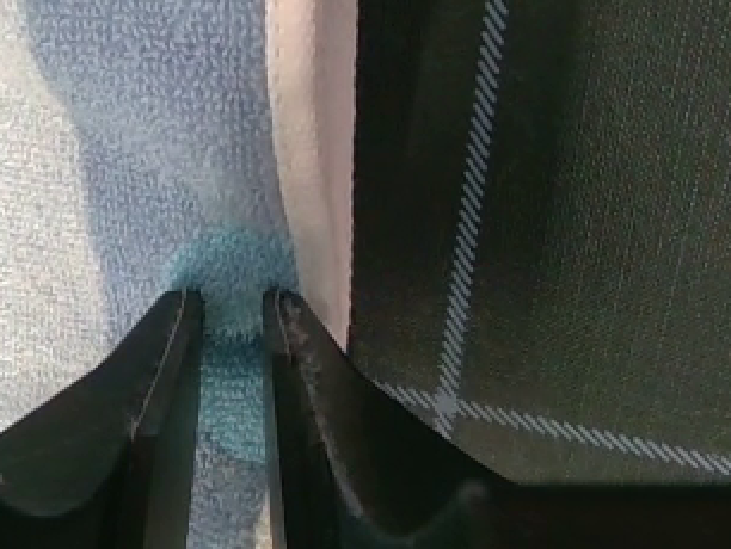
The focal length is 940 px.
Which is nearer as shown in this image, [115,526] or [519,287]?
[115,526]

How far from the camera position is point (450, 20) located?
132 millimetres

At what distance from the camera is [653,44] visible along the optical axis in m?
0.13

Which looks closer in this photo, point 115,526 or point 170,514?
point 115,526

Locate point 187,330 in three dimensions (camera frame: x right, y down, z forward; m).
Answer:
(-0.025, 0.008, 0.127)

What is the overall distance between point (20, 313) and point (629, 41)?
103 mm

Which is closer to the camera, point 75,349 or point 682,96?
point 682,96

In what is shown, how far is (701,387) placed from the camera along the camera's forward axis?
144 millimetres

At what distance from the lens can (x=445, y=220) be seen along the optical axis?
14.4cm

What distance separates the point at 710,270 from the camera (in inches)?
5.40

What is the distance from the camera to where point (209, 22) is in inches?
4.81

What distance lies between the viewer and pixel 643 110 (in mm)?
130

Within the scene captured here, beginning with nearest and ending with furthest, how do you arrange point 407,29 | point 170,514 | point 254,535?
point 170,514, point 407,29, point 254,535

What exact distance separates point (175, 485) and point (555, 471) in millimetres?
69

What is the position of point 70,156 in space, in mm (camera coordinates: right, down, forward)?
(-45, -18, 138)

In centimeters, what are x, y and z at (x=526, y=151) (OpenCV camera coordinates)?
(2.3, -1.8, 13.7)

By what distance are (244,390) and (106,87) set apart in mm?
52

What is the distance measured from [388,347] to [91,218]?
5.2 cm

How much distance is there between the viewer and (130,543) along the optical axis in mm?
77

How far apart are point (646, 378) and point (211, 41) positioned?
0.08m

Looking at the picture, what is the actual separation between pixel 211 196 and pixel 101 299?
0.03 meters

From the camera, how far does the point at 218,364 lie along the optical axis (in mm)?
146

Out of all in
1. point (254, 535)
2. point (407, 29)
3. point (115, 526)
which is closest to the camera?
point (115, 526)
